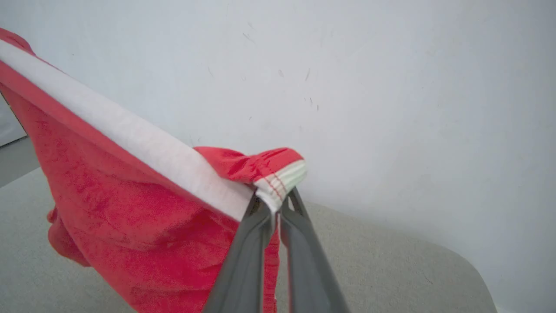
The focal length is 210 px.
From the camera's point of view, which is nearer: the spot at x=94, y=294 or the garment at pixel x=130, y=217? garment at pixel x=130, y=217
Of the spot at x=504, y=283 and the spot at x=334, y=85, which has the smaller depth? spot at x=334, y=85
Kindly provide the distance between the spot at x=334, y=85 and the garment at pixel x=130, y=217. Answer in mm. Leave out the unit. 415
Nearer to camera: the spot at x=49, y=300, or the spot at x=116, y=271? spot at x=116, y=271
